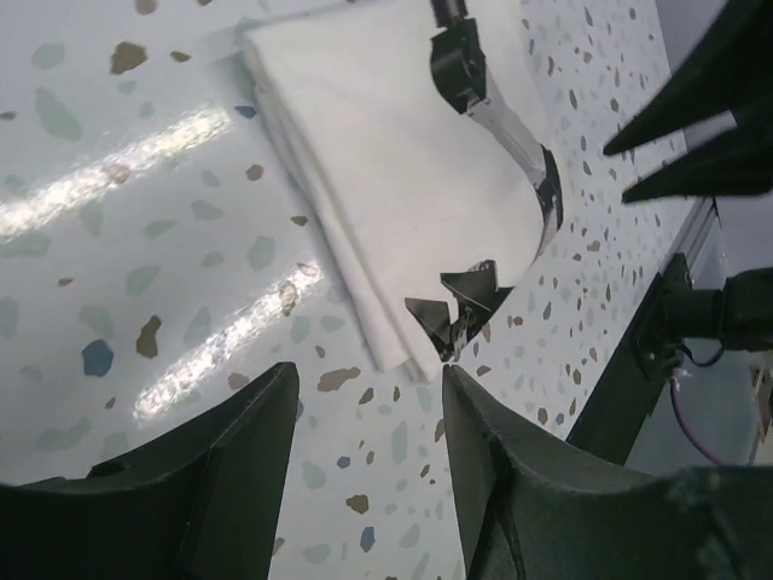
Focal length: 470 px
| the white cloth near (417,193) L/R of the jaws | Right |
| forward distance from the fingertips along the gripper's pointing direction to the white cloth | 16.3 cm |
